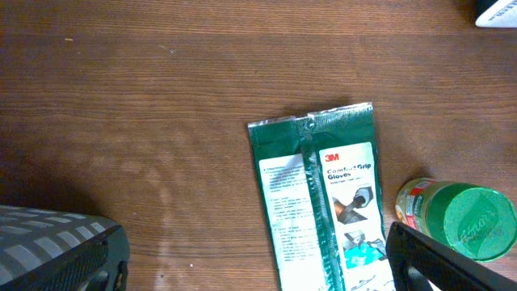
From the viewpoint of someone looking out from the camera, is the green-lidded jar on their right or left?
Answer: right
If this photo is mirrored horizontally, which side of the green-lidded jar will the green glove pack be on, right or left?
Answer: right
